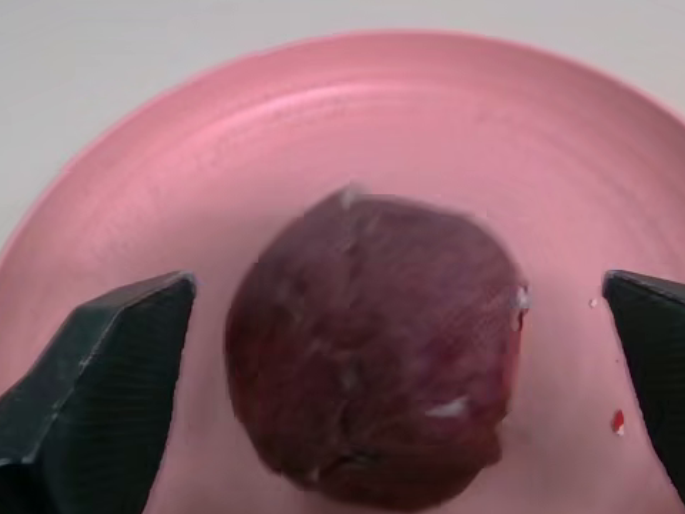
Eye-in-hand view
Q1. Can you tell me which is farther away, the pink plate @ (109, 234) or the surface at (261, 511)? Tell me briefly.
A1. Farther: the pink plate @ (109, 234)

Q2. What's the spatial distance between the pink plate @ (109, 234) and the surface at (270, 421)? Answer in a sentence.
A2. I get 10.8 centimeters.

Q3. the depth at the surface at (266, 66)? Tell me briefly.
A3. Depth: 20.4 centimeters.

